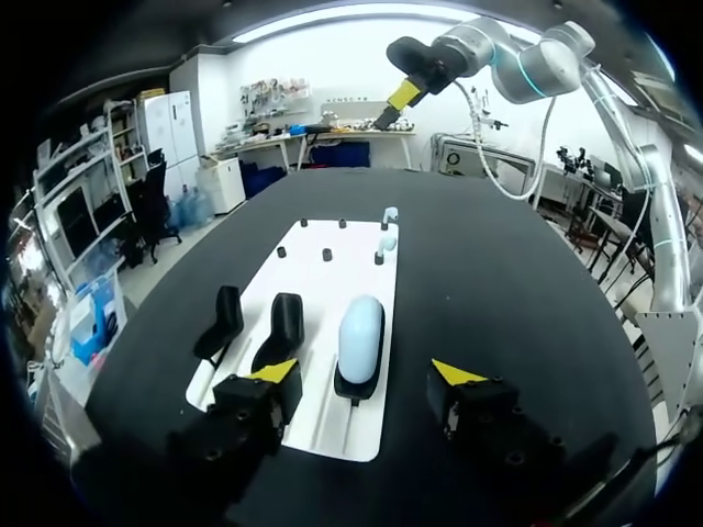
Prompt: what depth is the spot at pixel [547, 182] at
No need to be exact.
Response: 237 centimeters

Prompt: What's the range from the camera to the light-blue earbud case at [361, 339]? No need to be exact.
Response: 13 centimeters

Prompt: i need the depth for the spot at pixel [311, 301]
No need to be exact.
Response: 22 centimeters

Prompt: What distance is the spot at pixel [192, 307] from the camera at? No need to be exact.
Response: 22 centimeters

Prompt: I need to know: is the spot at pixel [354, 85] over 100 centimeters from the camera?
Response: yes

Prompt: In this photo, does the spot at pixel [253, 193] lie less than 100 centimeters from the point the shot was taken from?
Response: no

